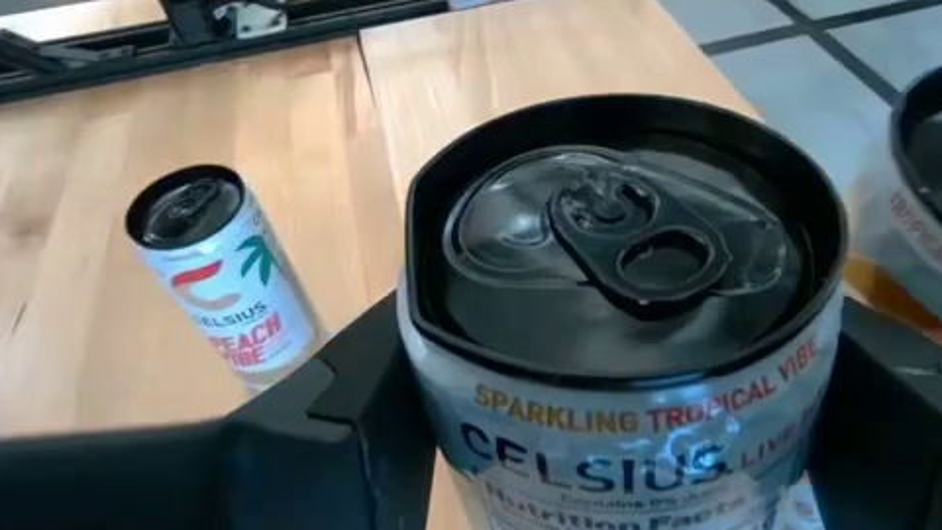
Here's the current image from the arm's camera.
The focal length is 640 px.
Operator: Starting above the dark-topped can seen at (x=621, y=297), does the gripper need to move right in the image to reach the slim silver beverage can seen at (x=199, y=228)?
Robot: no
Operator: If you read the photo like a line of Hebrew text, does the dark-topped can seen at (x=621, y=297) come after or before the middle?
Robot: before
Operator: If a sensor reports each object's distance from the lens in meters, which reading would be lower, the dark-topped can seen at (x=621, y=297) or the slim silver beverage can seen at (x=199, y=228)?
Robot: the dark-topped can
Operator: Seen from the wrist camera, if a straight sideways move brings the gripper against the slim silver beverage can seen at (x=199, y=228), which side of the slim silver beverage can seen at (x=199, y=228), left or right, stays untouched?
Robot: left
